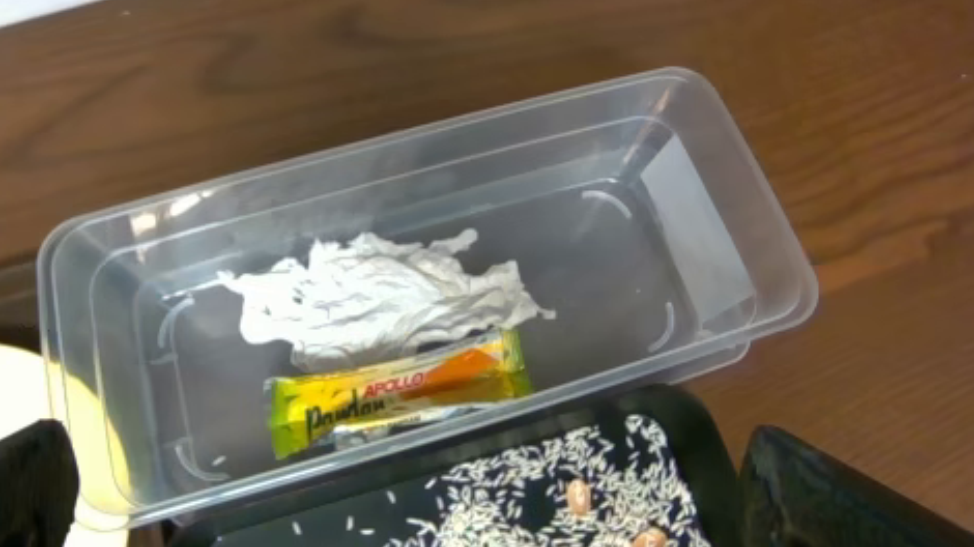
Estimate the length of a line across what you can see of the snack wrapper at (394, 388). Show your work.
Physical span ~ 13.4 cm
Endpoints: (270, 420), (521, 357)
Span in the image = sqrt((521 - 270)**2 + (420 - 357)**2) = 259 px
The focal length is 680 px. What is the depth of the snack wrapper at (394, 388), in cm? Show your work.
Distance from the camera = focal length * physical span / span in the image = 680 * 13.4 / 259 = 35.2 cm
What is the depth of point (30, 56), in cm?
45.2
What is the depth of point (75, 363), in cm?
28.0
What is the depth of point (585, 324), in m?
0.382
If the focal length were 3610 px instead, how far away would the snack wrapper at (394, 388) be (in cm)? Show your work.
Distance from the camera = focal length * physical span / span in the image = 3610 * 13.4 / 259 = 186.8 cm
